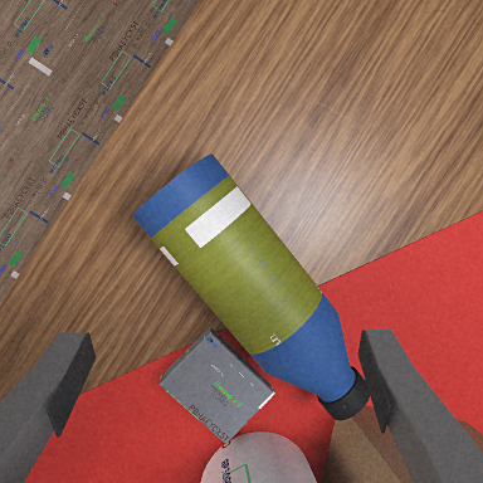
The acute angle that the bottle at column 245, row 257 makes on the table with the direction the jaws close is 52 deg.
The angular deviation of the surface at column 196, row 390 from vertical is 90 deg.
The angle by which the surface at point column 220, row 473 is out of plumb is 0 deg.
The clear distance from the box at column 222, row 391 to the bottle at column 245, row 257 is 0.010 m.
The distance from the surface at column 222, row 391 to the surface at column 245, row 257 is 0.097 m.
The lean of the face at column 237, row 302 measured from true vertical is 62 deg.
